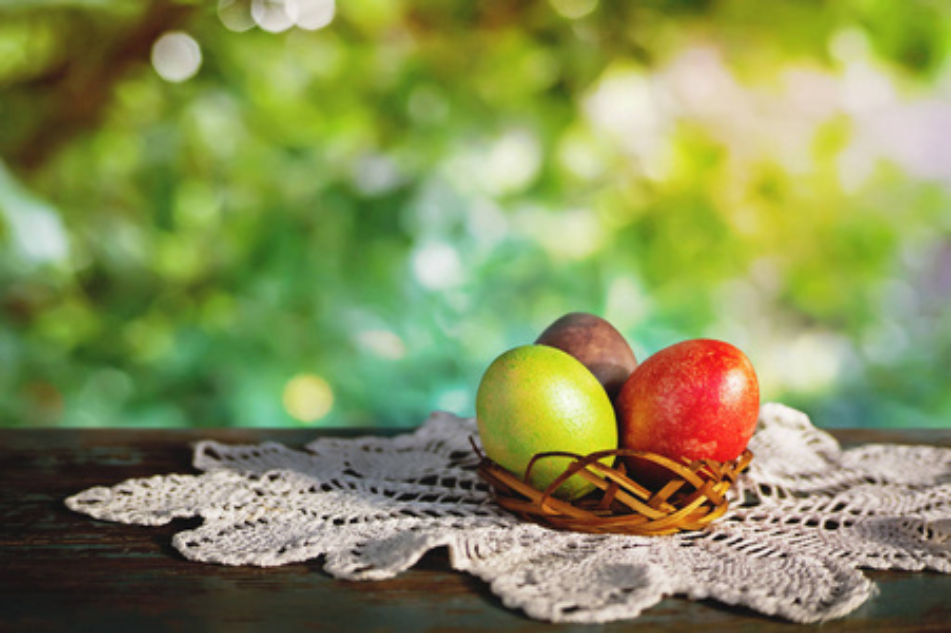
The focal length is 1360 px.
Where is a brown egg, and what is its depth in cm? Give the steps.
Location: (593, 347)
Endpoints: (555, 321), (629, 374)
Size in the image = sqrt((629 - 555)^2 + (374 - 321)^2) = 91 px
Physical size: about 3.4 cm
Depth = focal length * physical size / size in the image = 1360 * 3.4 / 91 = 50.8 cm
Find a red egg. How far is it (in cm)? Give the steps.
Location: (690, 404)
Endpoints: (618, 425), (758, 382)
Size in the image = sqrt((758 - 618)^2 + (425 - 382)^2) = 146 px
Physical size: about 5.0 cm
Depth = focal length * physical size / size in the image = 1360 * 5.0 / 146 = 46.6 cm
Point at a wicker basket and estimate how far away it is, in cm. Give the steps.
Location: (620, 494)
Endpoints: (494, 494), (724, 494)
Size in the image = 724 - 494 = 230 px
Physical size: about 7.6 cm
Depth = focal length * physical size / size in the image = 1360 * 7.6 / 230 = 44.9 cm
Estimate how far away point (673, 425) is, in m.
0.465
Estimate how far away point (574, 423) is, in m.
0.458
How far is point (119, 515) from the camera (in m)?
0.466
